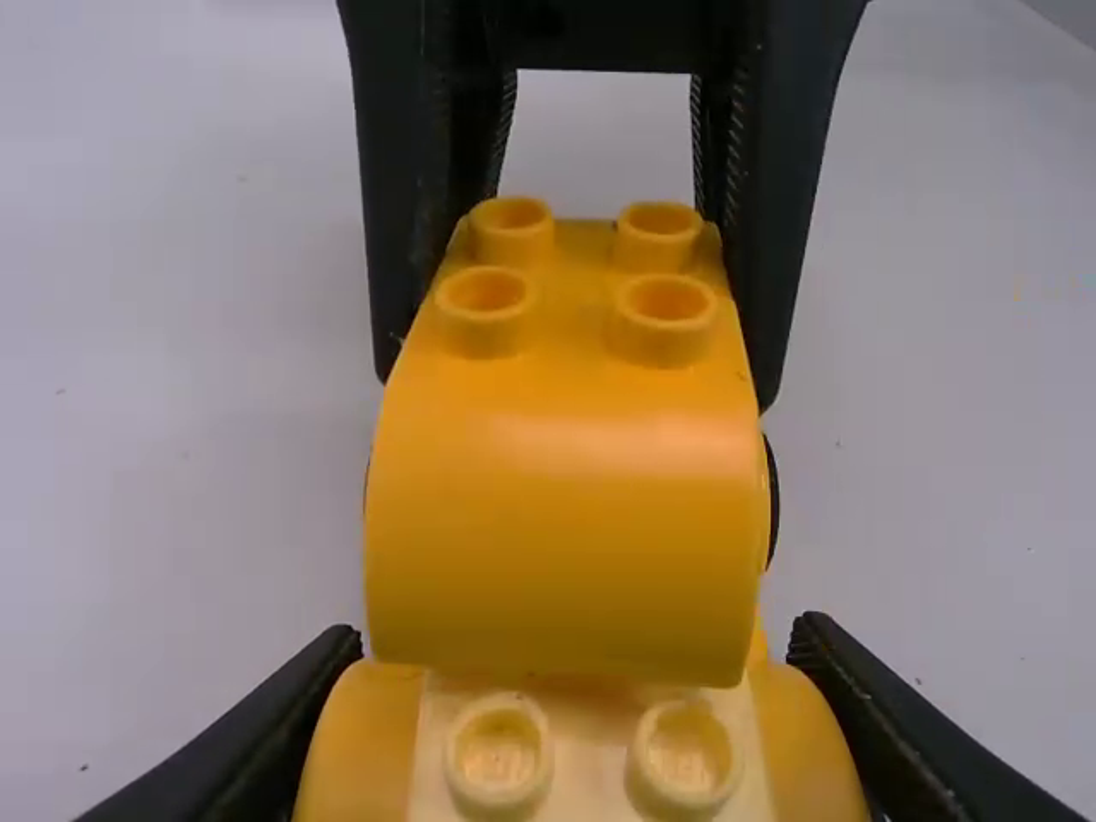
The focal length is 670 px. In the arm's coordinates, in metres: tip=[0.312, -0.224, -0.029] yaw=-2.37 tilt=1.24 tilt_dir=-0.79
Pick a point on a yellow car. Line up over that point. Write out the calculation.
Yellow car: at (565, 555)
Spot straight below the gripper: (566, 659)
Error right in the image ≈ 0.002 m
Error up in the image ≈ -0.011 m, ignoring height (the point only appears above the landing spot because of the viewpoint)
Image right, in the arm's axes = (cos(yaw), sin(yaw)) = (cos(-2.37), sin(-2.37)) = (-0.717, -0.697)
Image up, in the arm's axes = (-sin(yaw), cos(yaw)) = (0.697, -0.717)
Move = error right × image right + error up × image up = 0.002 × (-0.717, -0.697) + (-0.011) × (0.697, -0.717) = (-0.009, 0.006) m
New position = tip + move = (0.312, -0.224) + (-0.009, 0.006) = (0.303, -0.218) m
Distance to move = √((-0.009)² + 0.006²) = 0.011 m
Lined up already (within 0.02 m)? 0.011 < 0.02, so yes
